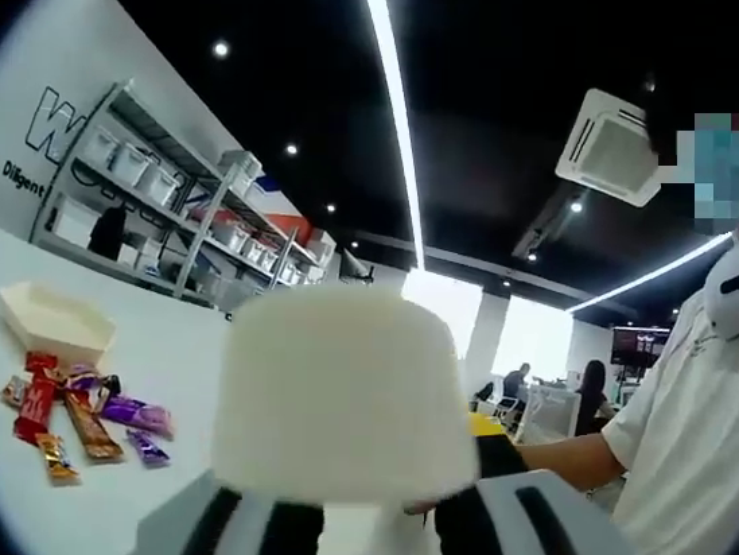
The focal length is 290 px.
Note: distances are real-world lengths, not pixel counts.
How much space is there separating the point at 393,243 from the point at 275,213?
7.705 feet

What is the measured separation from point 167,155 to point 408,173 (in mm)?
2429

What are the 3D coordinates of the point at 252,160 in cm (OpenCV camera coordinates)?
(-123.1, -122.2, 262.8)

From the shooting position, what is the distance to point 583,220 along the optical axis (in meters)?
2.802

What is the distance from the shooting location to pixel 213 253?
311.2cm

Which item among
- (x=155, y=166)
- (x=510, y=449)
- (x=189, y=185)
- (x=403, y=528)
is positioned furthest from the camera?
(x=189, y=185)

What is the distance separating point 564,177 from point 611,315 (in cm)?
496.0

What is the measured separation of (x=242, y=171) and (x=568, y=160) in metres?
2.940

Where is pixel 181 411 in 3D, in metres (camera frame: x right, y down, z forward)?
(-0.217, 0.150, 0.245)

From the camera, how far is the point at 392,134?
2.641 metres

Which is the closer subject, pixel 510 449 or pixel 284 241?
pixel 510 449

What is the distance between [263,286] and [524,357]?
5.014 m

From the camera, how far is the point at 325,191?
4.278m

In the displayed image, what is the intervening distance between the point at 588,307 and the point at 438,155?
15.345 ft

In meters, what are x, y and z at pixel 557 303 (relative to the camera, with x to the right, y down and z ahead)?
(3.926, 0.527, 4.981)

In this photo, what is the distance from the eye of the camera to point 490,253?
4820 mm

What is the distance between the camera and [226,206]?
121.71 inches

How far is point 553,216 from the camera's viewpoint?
302.6 cm

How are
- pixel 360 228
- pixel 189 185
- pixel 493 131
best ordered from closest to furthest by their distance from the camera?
pixel 493 131, pixel 189 185, pixel 360 228

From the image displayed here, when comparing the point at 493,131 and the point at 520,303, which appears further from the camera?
the point at 520,303

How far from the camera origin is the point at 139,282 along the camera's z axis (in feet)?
6.844

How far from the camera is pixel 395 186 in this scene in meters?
3.626

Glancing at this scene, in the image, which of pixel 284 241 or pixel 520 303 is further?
pixel 520 303
